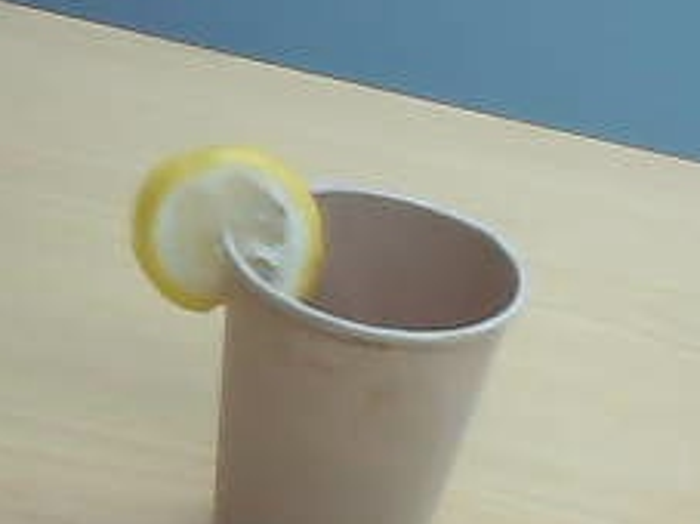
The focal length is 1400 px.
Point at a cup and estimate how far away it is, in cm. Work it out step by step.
Location: (353, 377)
Edges: (223, 358), (455, 452)
Span in the image = sqrt((455 - 223)**2 + (452 - 358)**2) = 250 px
Real span ~ 5.9 cm
Depth = focal length * real span / span in the image = 1400 * 5.9 / 250 = 33.0 cm
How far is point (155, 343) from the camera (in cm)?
45.7
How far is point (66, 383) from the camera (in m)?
0.425
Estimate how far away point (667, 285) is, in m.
0.592
